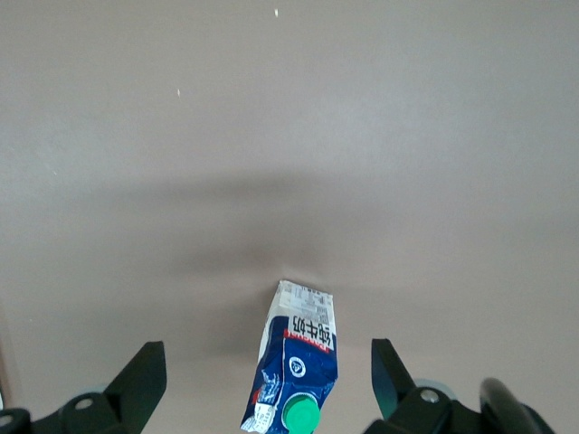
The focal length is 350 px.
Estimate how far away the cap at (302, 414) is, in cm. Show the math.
Physical span ≈ 3.2 cm
Endpoints: (282, 414), (319, 414)
Apparent span = 319 − 282 = 37 px
Distance = focal length × physical span ÷ apparent span = 350 × 3.2 ÷ 37 = 30.3 cm
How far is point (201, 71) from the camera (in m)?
0.447
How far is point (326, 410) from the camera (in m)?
0.518
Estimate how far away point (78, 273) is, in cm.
49.7
